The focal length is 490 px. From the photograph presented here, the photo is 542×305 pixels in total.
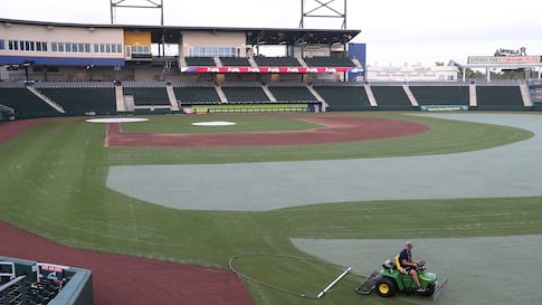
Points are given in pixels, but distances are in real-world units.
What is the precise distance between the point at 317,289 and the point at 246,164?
17.1 metres

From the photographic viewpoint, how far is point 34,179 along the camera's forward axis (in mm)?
24492

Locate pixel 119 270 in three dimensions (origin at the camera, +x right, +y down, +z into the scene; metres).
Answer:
(-3.97, 3.10, 13.08)

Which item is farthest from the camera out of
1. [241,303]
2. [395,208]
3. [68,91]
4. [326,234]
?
[68,91]

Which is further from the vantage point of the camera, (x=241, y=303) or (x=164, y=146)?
(x=164, y=146)

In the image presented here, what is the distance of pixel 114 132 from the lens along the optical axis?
45.6m

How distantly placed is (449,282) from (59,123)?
2026 inches

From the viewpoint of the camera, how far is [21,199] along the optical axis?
20.6 metres

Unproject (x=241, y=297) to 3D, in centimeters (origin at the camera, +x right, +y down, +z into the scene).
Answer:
(-66, 334, 1138)

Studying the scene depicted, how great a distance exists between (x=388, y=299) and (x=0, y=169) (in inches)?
934

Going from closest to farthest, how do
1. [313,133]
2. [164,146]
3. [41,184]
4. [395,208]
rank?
[395,208]
[41,184]
[164,146]
[313,133]

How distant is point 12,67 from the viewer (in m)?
77.2

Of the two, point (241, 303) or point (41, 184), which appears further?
point (41, 184)

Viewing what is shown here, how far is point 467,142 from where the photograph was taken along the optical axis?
3764 cm

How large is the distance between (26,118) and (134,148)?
106 feet

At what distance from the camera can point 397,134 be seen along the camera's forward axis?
144 ft

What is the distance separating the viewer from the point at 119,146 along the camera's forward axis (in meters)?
35.8

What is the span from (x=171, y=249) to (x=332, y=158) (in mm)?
18018

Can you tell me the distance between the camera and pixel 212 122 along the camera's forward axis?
57.3m

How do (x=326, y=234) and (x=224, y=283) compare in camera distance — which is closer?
(x=224, y=283)

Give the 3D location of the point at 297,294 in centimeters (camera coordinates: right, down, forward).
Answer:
(63, 331, 1147)

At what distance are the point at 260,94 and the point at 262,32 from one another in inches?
388

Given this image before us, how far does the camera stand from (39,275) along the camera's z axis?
10318 millimetres
